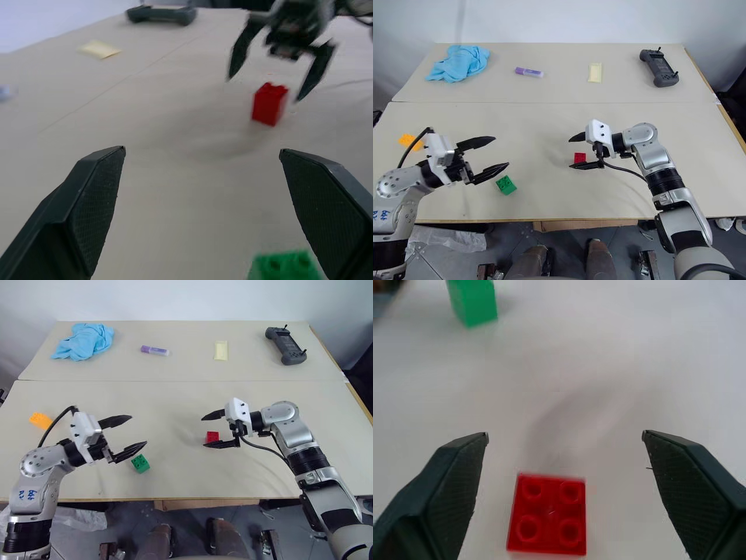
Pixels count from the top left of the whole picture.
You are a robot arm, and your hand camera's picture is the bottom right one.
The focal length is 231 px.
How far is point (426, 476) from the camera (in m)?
0.063
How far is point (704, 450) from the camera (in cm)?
7.3
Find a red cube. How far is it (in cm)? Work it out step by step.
Pixel: (548, 521)
Endpoints: (511, 511), (586, 516)
Span in the image = √((586 - 511)² + (516 - 511)²) = 75 px
Physical span ≈ 3.3 cm
Distance = focal length × physical span / span in the image = 231 × 3.3 / 75 = 10.2 cm
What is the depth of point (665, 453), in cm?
8.5
